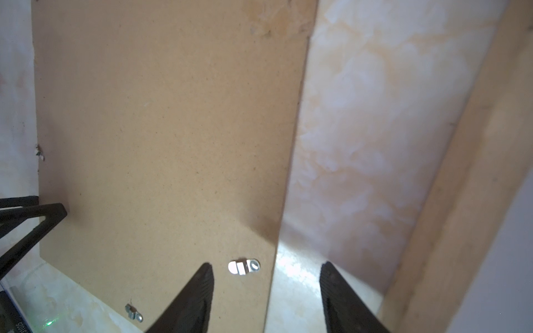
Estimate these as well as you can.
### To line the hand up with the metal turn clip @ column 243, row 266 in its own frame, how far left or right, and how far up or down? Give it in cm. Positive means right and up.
[-1.3, -2.5]

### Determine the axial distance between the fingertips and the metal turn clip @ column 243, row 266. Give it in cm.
2.2

